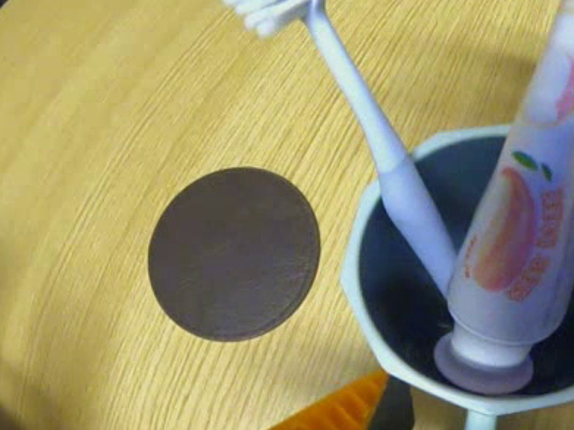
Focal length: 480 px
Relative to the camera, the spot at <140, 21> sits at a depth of 35.0 cm.
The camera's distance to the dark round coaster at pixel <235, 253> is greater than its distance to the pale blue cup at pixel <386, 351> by 12.9 cm.
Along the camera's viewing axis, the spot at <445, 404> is 17.2 cm out.
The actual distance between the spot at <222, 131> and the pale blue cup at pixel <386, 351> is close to 19.5 cm.
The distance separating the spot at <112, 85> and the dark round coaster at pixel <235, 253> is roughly 18.7 cm.
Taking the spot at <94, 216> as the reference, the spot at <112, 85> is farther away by 4.6 cm.
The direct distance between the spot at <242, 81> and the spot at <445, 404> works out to 22.5 cm.
